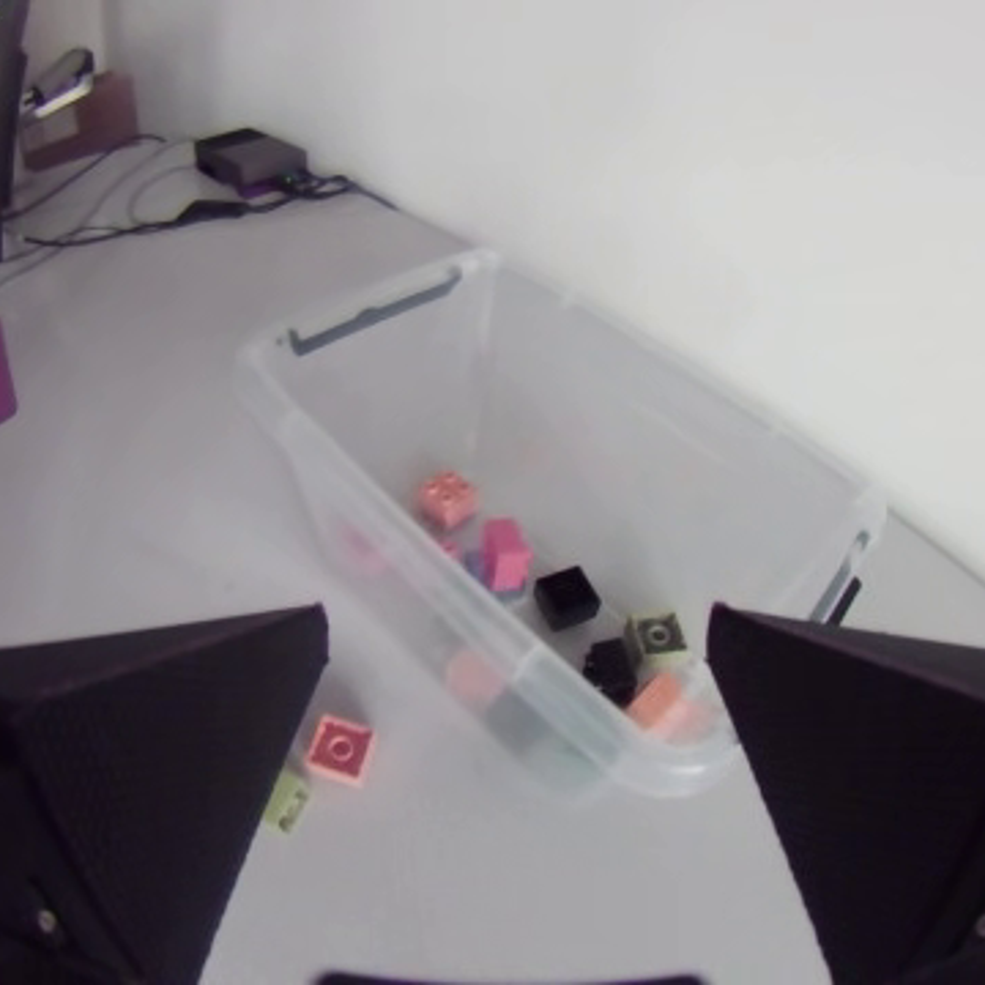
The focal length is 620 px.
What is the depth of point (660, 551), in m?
0.374
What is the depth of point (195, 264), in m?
0.682
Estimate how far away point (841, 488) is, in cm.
27.3
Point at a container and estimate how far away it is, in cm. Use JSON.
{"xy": [450, 373], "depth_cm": 40.8}
